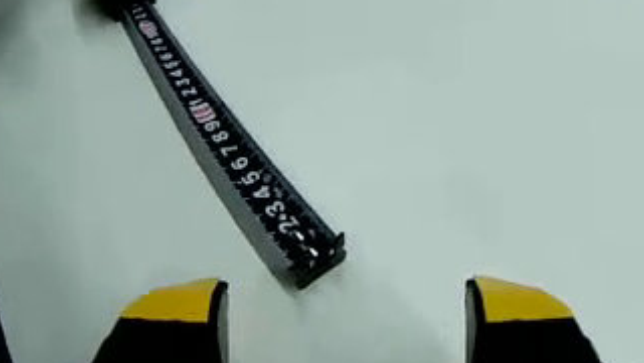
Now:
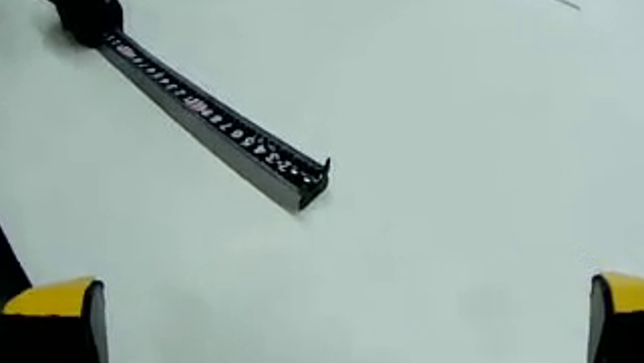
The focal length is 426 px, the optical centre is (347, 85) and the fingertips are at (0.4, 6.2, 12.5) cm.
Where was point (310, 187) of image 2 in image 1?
[314, 258]
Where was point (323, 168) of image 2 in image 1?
[336, 232]
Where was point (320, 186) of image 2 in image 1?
[331, 261]
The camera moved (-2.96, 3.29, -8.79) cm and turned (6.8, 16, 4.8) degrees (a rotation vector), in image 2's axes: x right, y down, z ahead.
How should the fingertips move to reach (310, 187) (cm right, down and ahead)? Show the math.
Match in image 1: (314, 258)
Lens distortion: small
With the camera's turn undone = (314, 258) rotated by (-6.8, -16, -4.8) degrees = (202, 341)
Shift in y = 341 - 187 = 154 px
Pixels from centre = 341 - 85 = 256 px
Depth = (focal length * move down - pixels from centre * move ahead) / shift = (426 * 3.29 - 256 * (-8.79)) / 154 = (1401.54 - (-2250.24)) / 154 = 3651.78 / 154 = 23.7 cm
Right of the camera = (x - centre x) * depth / focal length = (310 - 347) * 23.7 / 426 = -2.1 cm
Down from the camera = (y - centre y) * depth / focal length = (187 - 85) * 23.7 / 426 = 5.7 cm
From the fingertips = (right, down, depth) - fingertips = (-2.1, 5.7, 23.7) - (0.4, 6.2, 12.5) = (-2.5, -0.5, 11.2) cm
Would the fingertips close on that exact spot? no
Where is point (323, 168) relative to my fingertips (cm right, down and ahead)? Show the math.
Match in image 1: (336, 232)
Lens distortion: small
With the camera's turn undone = (336, 232) rotated by (-6.8, -16, -4.8) degrees = (225, 306)
Shift in y = 306 - 168 = 138 px
Pixels from centre = 306 - 85 = 221 px
Depth = (focal length * move down - pixels from centre * move ahead) / shift = (426 * 3.29 - 221 * (-8.79)) / 138 = (1401.54 - (-1942.59)) / 138 = 3344.13 / 138 = 24.2 cm
Right of the camera = (x - centre x) * depth / focal length = (323 - 347) * 24.2 / 426 = -1.4 cm
Down from the camera = (y - centre y) * depth / focal length = (168 - 85) * 24.2 / 426 = 4.7 cm
From the fingertips = (right, down, depth) - fingertips = (-1.4, 4.7, 24.2) - (0.4, 6.2, 12.5) = (-1.8, -1.5, 11.7) cm
Would the fingertips close on that exact spot? no
